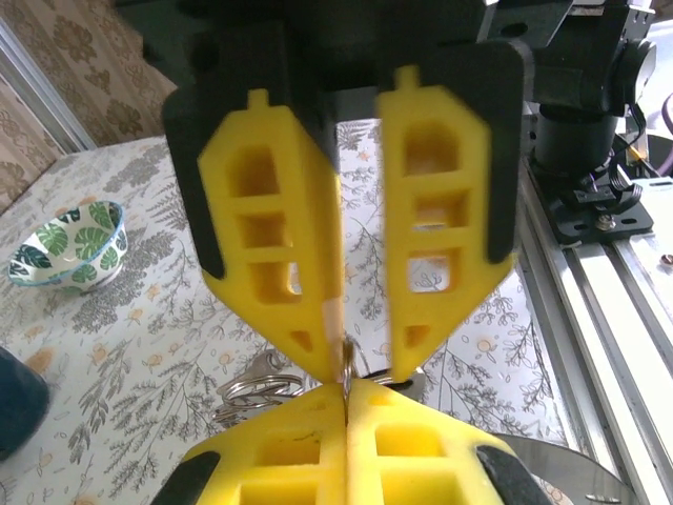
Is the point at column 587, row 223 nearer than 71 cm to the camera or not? Yes
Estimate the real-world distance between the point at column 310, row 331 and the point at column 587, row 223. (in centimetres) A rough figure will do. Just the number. 32
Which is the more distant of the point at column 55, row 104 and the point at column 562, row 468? point at column 55, row 104
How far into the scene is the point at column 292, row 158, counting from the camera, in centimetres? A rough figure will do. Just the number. 8
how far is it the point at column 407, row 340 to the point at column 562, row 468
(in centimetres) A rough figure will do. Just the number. 17
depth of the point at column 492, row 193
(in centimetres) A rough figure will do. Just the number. 8
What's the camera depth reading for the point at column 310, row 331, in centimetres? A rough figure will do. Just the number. 9
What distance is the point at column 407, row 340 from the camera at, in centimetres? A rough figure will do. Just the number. 9
